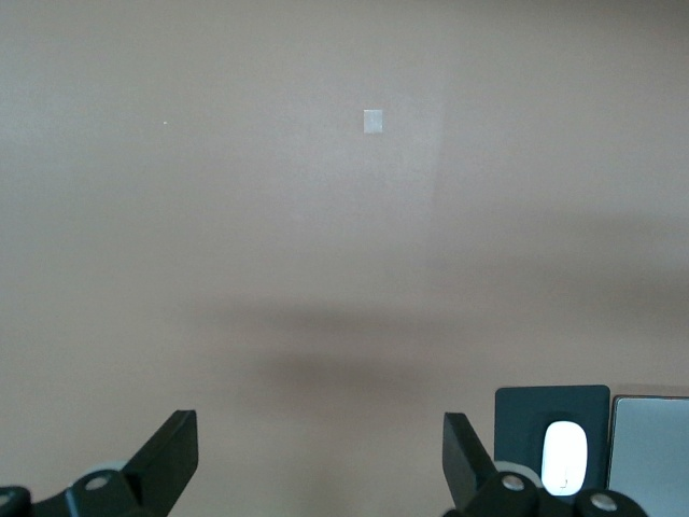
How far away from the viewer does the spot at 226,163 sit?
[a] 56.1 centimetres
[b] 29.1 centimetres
[a]
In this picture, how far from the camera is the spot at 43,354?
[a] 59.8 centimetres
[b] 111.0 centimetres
[a]
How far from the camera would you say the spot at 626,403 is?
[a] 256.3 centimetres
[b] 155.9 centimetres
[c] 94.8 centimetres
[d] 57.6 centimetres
[d]
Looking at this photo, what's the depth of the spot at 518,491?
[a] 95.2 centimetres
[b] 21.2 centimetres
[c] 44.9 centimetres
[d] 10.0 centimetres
[d]
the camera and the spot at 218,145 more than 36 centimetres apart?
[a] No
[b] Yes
[b]
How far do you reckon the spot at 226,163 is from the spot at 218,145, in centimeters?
2.5 centimetres
